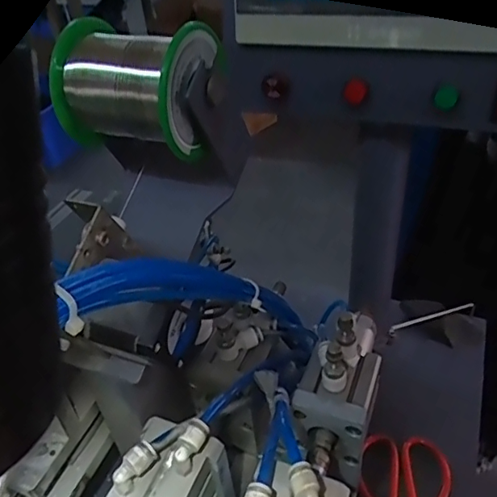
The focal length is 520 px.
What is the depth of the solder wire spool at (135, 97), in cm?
28.8
